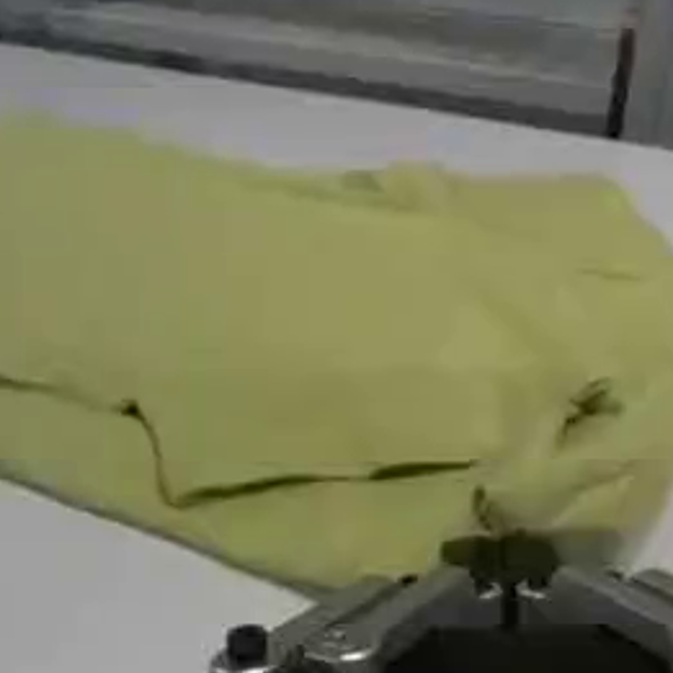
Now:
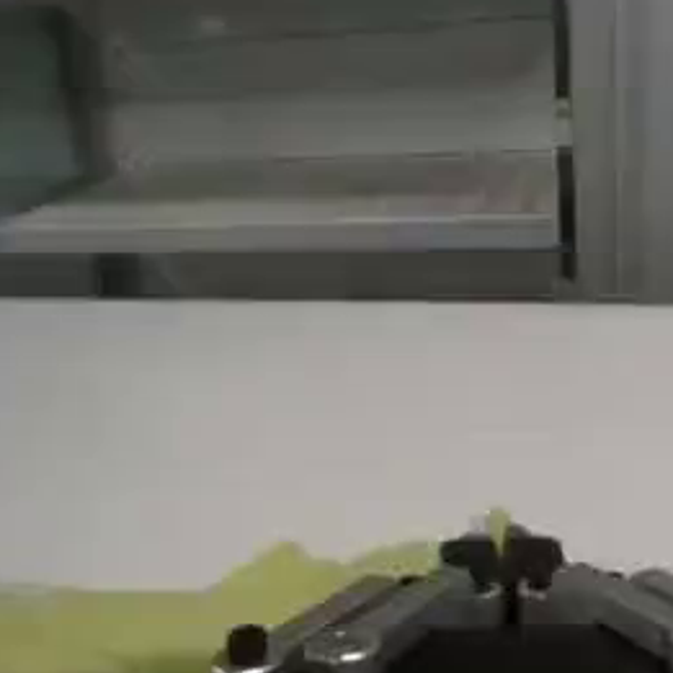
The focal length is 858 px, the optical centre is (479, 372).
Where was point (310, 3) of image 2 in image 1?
out of view
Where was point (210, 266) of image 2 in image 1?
hidden
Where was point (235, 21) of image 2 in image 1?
out of view
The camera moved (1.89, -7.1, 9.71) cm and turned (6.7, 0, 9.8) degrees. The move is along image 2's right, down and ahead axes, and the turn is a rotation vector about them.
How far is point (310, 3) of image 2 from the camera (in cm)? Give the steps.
In image 1: out of view, so can't triangulate
Estimated depth: about 136.3 cm
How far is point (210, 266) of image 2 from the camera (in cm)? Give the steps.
In image 1: hidden, so can't triangulate
Estimated depth: about 156.9 cm
